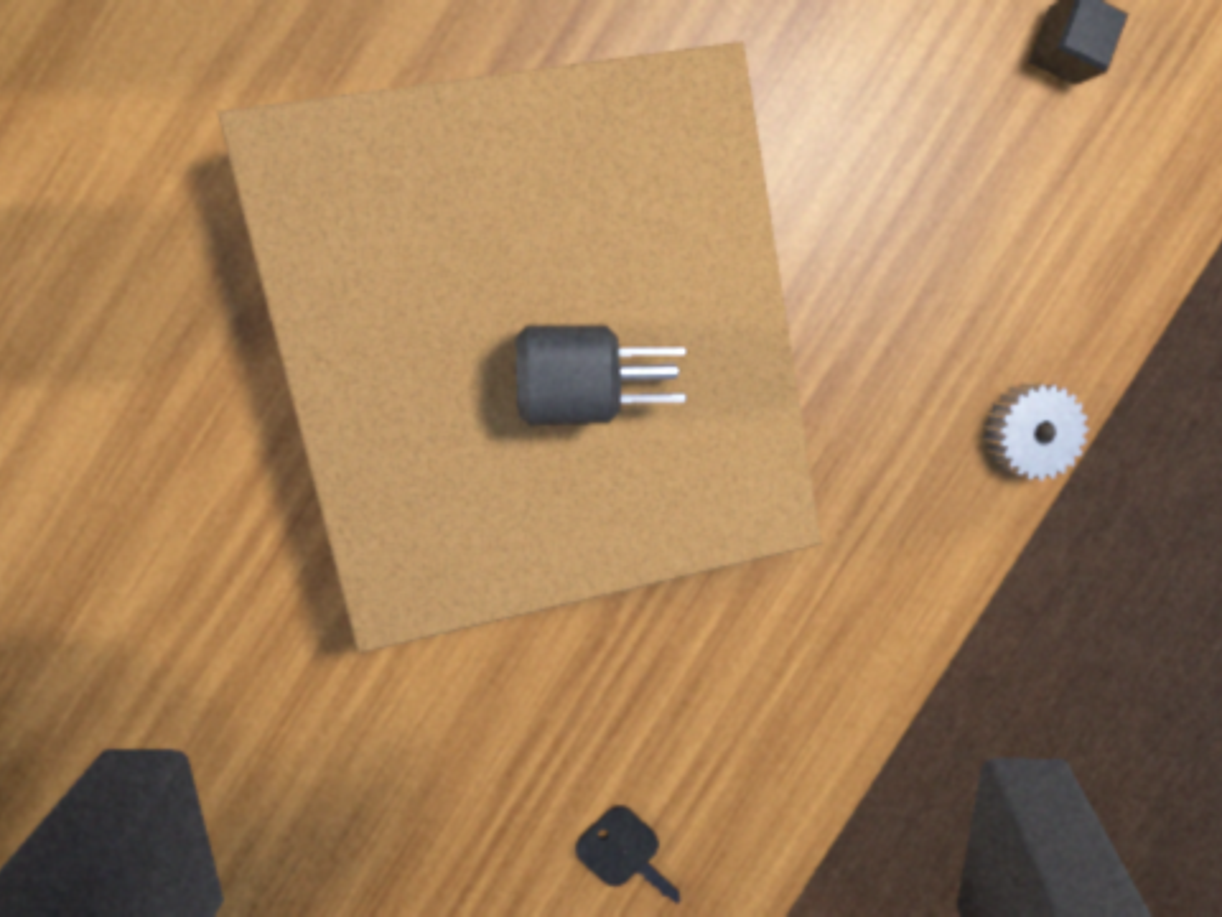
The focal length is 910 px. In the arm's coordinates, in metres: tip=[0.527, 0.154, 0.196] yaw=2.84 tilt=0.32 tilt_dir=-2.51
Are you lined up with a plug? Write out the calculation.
Plug: pixel (579, 375)
Spot straight below the gripper: (537, 519)
Error right in the picture ~ 0.010 m
Error up in the picture ~ 0.044 m
Picture right, in the arm's axes = (cos(yaw), sin(yaw)) = (cos(2.84), sin(2.84)) = (-0.955, 0.297)
Picture up, in the arm's axes = (-sin(yaw), cos(yaw)) = (-0.297, -0.955)
Move = error right * picture right + error up * picture up = 0.010 * (-0.955, 0.297) + 0.044 * (-0.297, -0.955) = (-0.023, -0.039) m
Goal = tip + move = (0.527, 0.154) + (-0.023, -0.039) = (0.504, 0.115) m
Distance to move = sqrt((-0.023)**2 + (-0.039)**2) = 0.045 m
Lined up (within 0.02 m)? 0.045 >= 0.02, so no
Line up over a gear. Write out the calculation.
Gear: pixel (1047, 439)
Spot straight below the gripper: (537, 519)
Error right in the picture ~ 0.186 m
Error up in the picture ~ 0.018 m
Picture right, in the arm's axes = (cos(yaw), sin(yaw)) = (cos(2.84), sin(2.84)) = (-0.955, 0.297)
Picture up, in the arm's axes = (-sin(yaw), cos(yaw)) = (-0.297, -0.955)
Move = error right * picture right + error up * picture up = 0.186 * (-0.955, 0.297) + 0.018 * (-0.297, -0.955) = (-0.183, 0.038) m
Goal = tip + move = (0.527, 0.154) + (-0.183, 0.038) = (0.344, 0.192) m
Distance to move = sqrt((-0.183)**2 + 0.038**2) = 0.187 m
Lined up before the move (within 0.02 m)? 0.187 >= 0.02, so no
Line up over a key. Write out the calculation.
Key: pixel (622, 852)
Spot straight below the gripper: (537, 519)
Error right in the picture ~ 0.031 m
Error up in the picture ~ -0.133 m
Picture right, in the arm's axes = (cos(yaw), sin(yaw)) = (cos(2.84), sin(2.84)) = (-0.955, 0.297)
Picture up, in the arm's axes = (-sin(yaw), cos(yaw)) = (-0.297, -0.955)
Move = error right * picture right + error up * picture up = 0.031 * (-0.955, 0.297) + (-0.133) * (-0.297, -0.955) = (0.010, 0.136) m
Goal = tip + move = (0.527, 0.154) + (0.010, 0.136) = (0.537, 0.290) m
Distance to move = sqrt(0.010**2 + 0.136**2) = 0.136 m
Lined up before the move (within 0.02 m)? 0.136 >= 0.02, so no
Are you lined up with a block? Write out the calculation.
Block: pixel (1078, 39)
Spot straight below the gripper: (537, 519)
Error right in the picture ~ 0.180 m
Error up in the picture ~ 0.153 m
Picture right, in the arm's axes = (cos(yaw), sin(yaw)) = (cos(2.84), sin(2.84)) = (-0.955, 0.297)
Picture up, in the arm's axes = (-sin(yaw), cos(yaw)) = (-0.297, -0.955)
Move = error right * picture right + error up * picture up = 0.180 * (-0.955, 0.297) + 0.153 * (-0.297, -0.955) = (-0.217, -0.093) m
Goal = tip + move = (0.527, 0.154) + (-0.217, -0.093) = (0.310, 0.061) m
Distance to move = sqrt((-0.217)**2 + (-0.093)**2) = 0.236 m
Lined up (within 0.02 m)? 0.236 >= 0.02, so no
